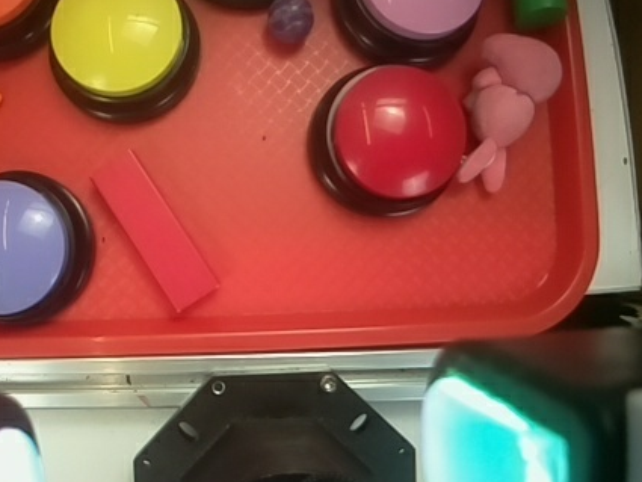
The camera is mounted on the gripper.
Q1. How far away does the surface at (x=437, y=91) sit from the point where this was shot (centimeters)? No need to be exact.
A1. 27 cm

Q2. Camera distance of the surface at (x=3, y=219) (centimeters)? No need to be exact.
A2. 23 cm

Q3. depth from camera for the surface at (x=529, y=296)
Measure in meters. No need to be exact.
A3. 0.31 m

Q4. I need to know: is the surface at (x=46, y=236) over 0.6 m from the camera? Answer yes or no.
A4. No

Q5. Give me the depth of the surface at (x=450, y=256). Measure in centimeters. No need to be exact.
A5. 30 cm

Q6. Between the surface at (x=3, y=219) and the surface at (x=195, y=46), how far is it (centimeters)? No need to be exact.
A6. 14 cm

